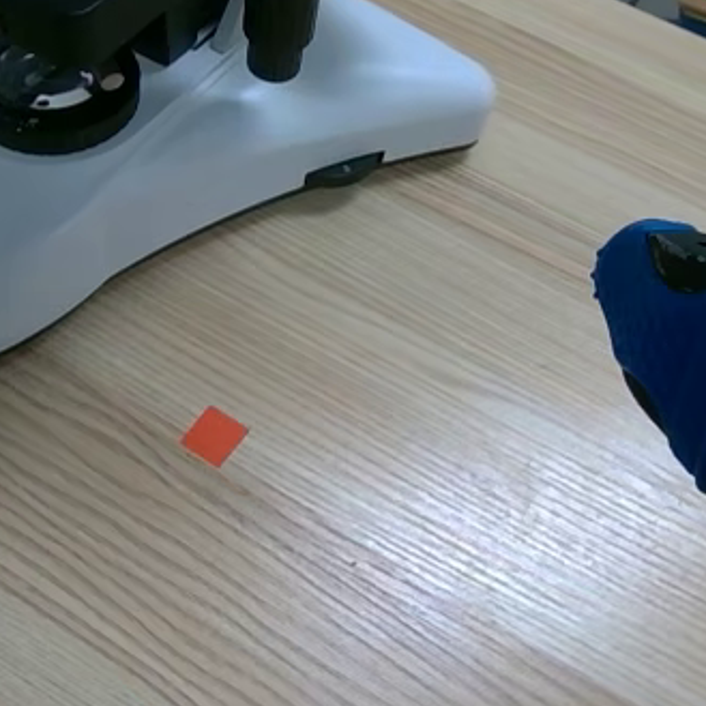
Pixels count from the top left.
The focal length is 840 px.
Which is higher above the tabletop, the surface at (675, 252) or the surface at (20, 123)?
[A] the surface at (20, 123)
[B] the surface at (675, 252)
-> [B] the surface at (675, 252)
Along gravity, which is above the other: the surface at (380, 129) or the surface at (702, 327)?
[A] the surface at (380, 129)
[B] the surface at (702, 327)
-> [B] the surface at (702, 327)
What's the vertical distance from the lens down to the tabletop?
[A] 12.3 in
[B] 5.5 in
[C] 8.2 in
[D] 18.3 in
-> [A] 12.3 in
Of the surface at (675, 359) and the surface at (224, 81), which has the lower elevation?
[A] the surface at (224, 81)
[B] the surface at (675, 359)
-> [A] the surface at (224, 81)
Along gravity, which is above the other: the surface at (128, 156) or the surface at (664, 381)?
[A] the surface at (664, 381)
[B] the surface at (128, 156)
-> [A] the surface at (664, 381)
